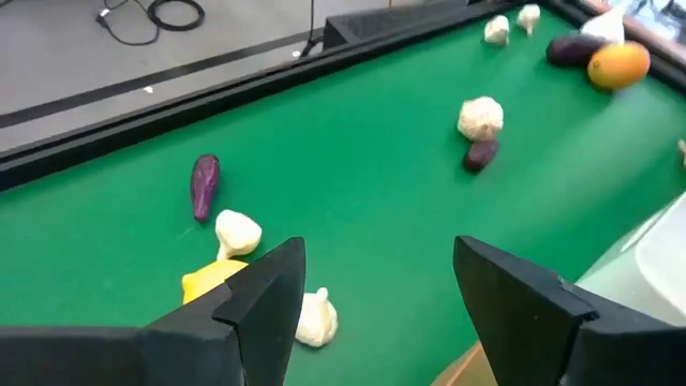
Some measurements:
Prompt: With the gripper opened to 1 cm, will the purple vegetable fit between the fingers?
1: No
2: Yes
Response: 1: No

